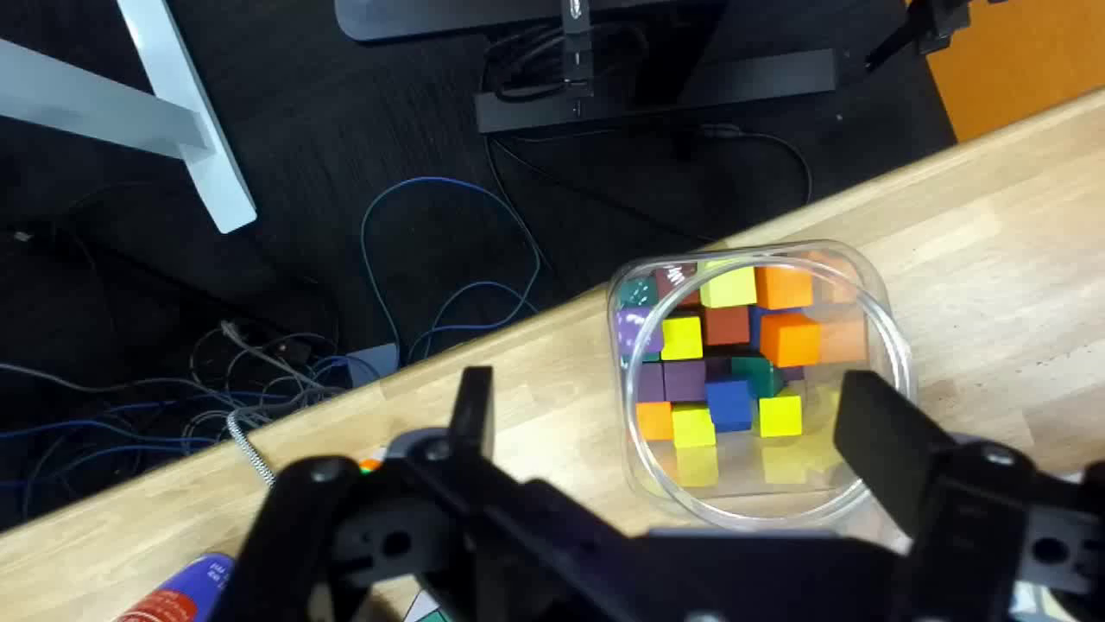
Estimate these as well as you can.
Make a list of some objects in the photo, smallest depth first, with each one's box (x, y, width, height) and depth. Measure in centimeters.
- green cube: [619, 276, 40, 31]; 32.6 cm
- purple cube: [616, 308, 48, 49]; 33.4 cm
- clear plastic container: [609, 240, 308, 290]; 33.7 cm
- yellow cube: [761, 446, 45, 39]; 35.3 cm
- yellow cube: [700, 260, 57, 48]; 36.0 cm
- orange cube: [755, 267, 58, 43]; 36.4 cm
- yellow cube: [676, 446, 43, 41]; 36.6 cm
- orange cube: [820, 309, 48, 55]; 36.9 cm
- orange cube: [761, 313, 60, 55]; 37.0 cm
- blue cube: [706, 379, 51, 54]; 38.1 cm
- red cube: [703, 306, 47, 40]; 38.2 cm
- yellow cube: [660, 317, 43, 43]; 38.9 cm
- green cube: [730, 357, 55, 41]; 39.0 cm
- purple cube: [662, 360, 44, 42]; 39.2 cm
- yellow cube: [758, 390, 44, 48]; 39.5 cm
- purple cube: [637, 363, 29, 40]; 39.6 cm
- yellow cube: [672, 404, 44, 44]; 39.8 cm
- orange cube: [637, 402, 37, 39]; 40.4 cm

